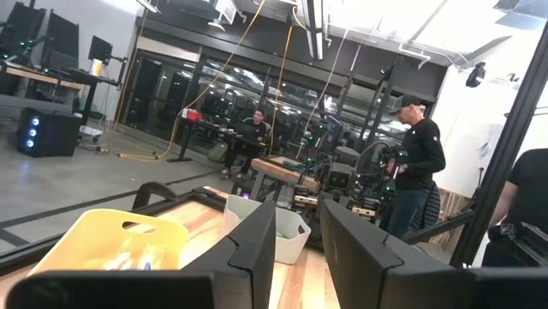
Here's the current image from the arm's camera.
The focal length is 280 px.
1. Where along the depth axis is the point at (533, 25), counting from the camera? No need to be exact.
2.6 m
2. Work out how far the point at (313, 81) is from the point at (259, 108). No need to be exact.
0.9 m
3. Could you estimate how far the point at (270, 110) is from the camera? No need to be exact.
4.4 m
